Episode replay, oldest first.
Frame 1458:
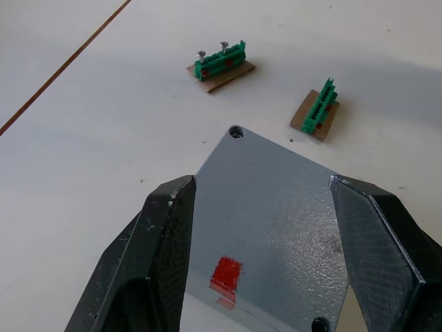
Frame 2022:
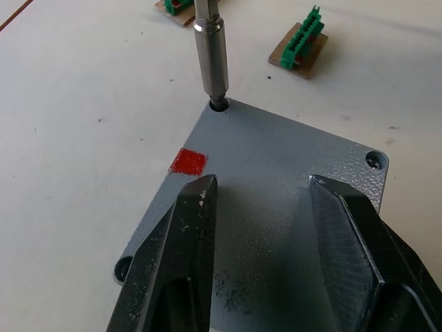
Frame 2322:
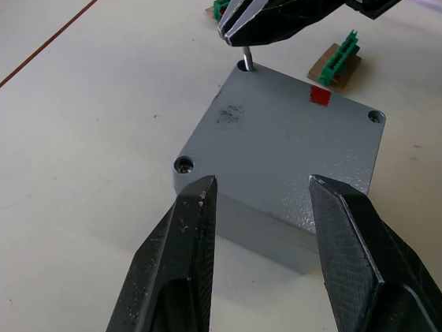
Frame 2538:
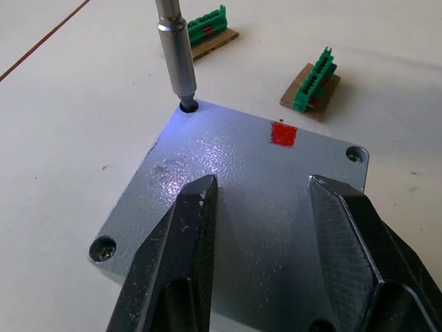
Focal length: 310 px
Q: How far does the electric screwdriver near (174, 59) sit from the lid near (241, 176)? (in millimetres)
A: 45 mm
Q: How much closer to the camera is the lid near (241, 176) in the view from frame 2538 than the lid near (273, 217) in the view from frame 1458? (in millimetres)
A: 24 mm
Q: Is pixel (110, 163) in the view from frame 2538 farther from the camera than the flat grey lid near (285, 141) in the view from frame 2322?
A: yes
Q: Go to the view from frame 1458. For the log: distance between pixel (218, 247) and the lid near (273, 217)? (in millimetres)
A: 27 mm
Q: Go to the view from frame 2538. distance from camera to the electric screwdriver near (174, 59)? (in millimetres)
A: 100 mm
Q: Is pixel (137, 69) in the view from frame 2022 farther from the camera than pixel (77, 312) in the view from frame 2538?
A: yes
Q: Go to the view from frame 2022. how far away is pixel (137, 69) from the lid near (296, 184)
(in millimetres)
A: 146 mm
